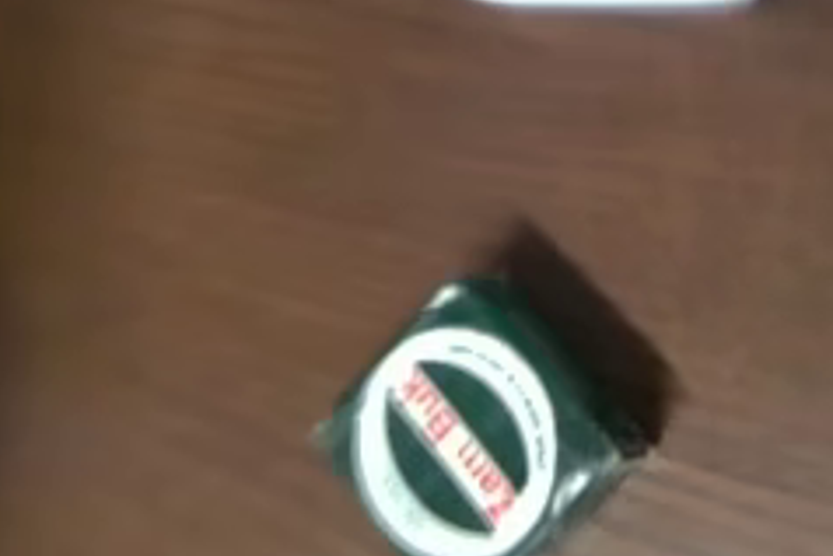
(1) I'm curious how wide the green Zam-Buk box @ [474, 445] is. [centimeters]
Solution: I'd put it at 6.4 centimeters.
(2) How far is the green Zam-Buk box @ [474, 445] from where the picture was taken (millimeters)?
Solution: Around 273 millimeters.
